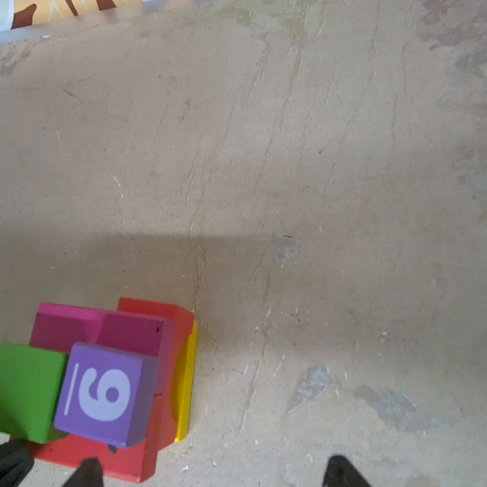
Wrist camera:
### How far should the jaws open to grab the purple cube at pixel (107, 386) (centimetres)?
3.3 cm

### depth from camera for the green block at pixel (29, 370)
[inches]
5.2 in

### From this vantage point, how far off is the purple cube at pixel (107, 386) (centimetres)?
12.3 cm

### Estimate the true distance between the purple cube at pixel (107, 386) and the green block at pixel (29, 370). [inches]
1.3 in

